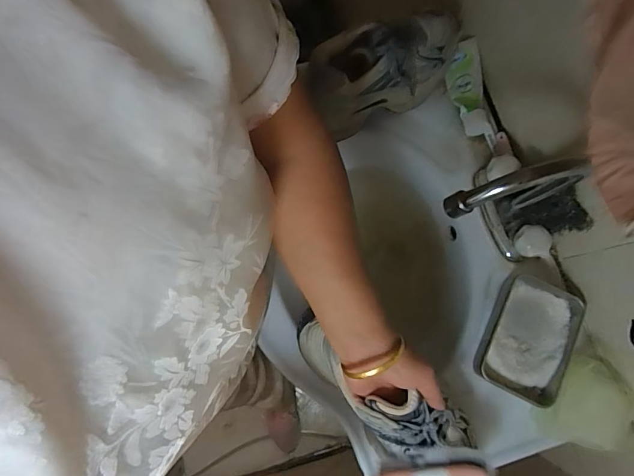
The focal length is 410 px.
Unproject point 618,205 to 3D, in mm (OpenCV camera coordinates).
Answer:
(192, -20, 259)

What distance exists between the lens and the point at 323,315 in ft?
1.21

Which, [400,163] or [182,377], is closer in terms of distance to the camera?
[182,377]

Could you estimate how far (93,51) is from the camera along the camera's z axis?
130mm

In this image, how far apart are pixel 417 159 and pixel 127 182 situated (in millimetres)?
496

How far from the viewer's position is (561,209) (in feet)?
1.59

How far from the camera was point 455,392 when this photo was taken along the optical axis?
1.739 ft

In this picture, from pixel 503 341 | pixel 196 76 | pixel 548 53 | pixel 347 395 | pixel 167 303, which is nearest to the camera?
pixel 196 76

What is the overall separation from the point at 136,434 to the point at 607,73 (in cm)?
33.4

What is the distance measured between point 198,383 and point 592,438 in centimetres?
48.4

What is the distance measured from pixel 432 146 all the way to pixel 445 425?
36.5 centimetres

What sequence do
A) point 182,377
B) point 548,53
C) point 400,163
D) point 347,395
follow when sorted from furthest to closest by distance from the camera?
point 400,163, point 548,53, point 347,395, point 182,377

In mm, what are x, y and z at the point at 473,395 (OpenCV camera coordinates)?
(201, 202, 521)

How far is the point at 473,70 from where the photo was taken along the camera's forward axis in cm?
58.1

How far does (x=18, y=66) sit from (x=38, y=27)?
0.043 feet

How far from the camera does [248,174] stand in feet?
0.68

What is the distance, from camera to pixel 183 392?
22.5 centimetres

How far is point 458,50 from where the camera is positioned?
59.7 cm

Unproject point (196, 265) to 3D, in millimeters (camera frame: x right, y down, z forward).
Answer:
(-57, 13, 192)

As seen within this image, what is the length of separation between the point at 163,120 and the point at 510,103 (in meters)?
0.53

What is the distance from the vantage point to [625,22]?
23.0 centimetres

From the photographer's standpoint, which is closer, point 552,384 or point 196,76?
point 196,76
